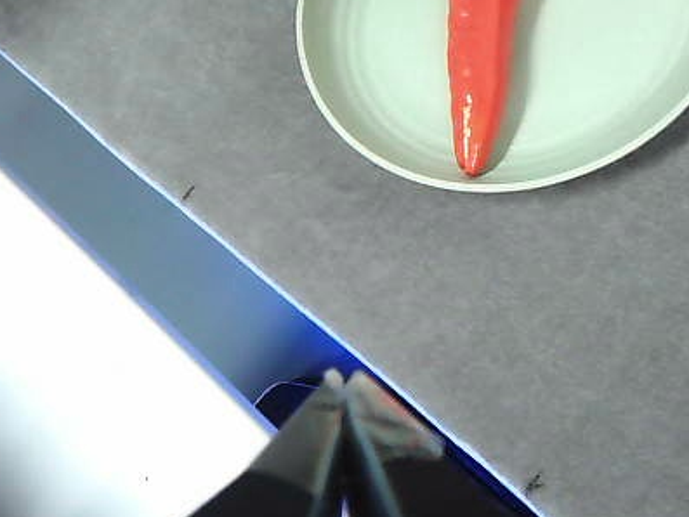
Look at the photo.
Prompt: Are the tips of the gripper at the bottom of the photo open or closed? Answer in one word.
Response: Closed

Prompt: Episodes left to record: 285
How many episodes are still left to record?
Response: There are 285 episodes left to record.

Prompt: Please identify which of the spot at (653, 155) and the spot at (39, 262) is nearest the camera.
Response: The spot at (653, 155)

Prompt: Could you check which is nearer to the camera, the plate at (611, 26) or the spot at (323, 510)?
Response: The spot at (323, 510)

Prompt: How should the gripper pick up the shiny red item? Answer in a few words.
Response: Gently, across its narrow width.

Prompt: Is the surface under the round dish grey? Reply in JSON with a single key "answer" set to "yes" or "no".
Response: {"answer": "yes"}

